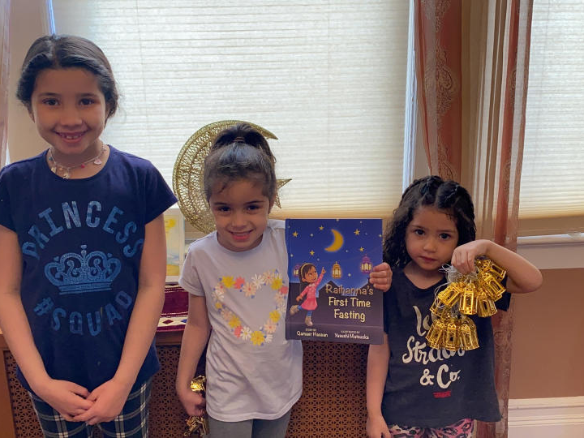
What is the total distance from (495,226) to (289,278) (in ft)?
2.35

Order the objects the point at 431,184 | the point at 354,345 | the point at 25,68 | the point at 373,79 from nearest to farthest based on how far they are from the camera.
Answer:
the point at 25,68 → the point at 431,184 → the point at 354,345 → the point at 373,79

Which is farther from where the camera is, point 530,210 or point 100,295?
point 530,210

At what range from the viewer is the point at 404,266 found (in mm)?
1108

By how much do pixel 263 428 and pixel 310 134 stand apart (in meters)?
0.87

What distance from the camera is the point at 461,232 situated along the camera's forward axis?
1.05 metres

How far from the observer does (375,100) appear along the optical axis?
1518mm

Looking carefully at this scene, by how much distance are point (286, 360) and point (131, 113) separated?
913mm

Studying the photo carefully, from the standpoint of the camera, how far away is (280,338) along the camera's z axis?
3.39 feet

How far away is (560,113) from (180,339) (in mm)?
1310

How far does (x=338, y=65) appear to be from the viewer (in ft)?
4.85

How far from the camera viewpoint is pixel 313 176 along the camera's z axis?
1.56 metres

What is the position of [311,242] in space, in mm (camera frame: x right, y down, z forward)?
(42, 50, 1013)

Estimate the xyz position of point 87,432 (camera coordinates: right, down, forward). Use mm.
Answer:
(-444, 463, 1043)

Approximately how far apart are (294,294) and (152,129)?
0.79 m

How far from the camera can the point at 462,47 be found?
4.46ft

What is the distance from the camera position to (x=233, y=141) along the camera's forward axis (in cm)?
103

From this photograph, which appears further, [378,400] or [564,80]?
[564,80]

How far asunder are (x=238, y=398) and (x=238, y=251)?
0.31m

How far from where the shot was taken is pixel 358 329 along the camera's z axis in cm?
101

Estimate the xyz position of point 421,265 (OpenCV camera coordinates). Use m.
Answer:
(0.28, 0.10, 1.05)

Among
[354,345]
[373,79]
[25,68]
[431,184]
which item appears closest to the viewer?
[25,68]
